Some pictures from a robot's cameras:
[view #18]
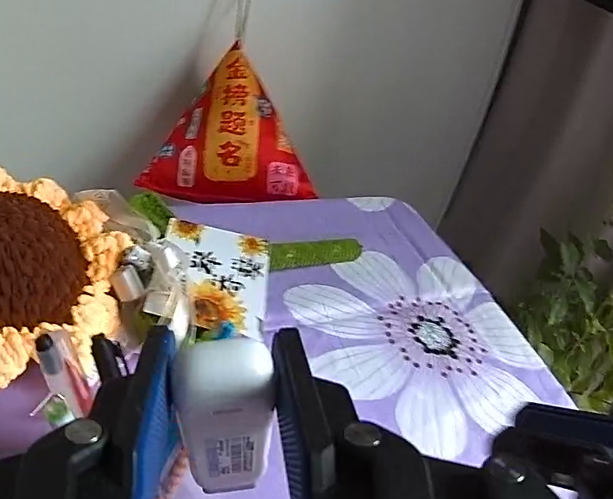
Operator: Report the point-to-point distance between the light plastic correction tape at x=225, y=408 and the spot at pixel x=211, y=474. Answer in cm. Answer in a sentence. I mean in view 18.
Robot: The distance is about 3.7 centimeters.
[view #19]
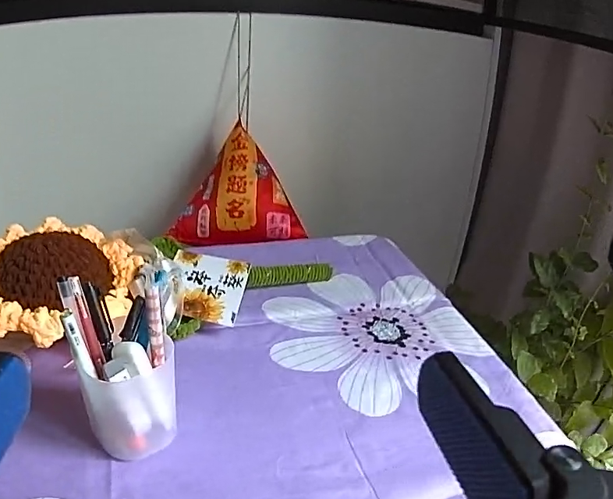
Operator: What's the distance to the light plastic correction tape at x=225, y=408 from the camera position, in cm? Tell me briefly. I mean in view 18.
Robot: Looks like 10.6 centimeters.
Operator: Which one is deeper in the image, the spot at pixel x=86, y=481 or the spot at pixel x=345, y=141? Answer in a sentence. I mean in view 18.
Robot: The spot at pixel x=345, y=141, it's more distant.
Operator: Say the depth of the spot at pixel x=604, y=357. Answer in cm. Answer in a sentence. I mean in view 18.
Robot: It's roughly 66.6 centimeters from the lens.
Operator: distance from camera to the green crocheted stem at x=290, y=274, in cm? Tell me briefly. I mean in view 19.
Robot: Depth: 58.0 centimeters.
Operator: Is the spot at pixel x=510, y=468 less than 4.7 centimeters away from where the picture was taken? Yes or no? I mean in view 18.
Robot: no
